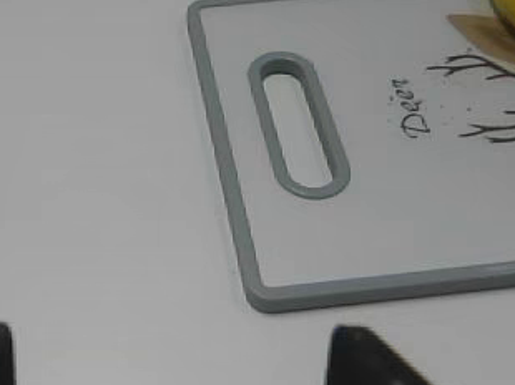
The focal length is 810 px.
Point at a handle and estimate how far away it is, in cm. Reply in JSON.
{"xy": [268, 65], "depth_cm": 47.7}
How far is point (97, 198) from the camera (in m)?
0.427
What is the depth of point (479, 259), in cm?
38.8
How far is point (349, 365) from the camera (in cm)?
10.3
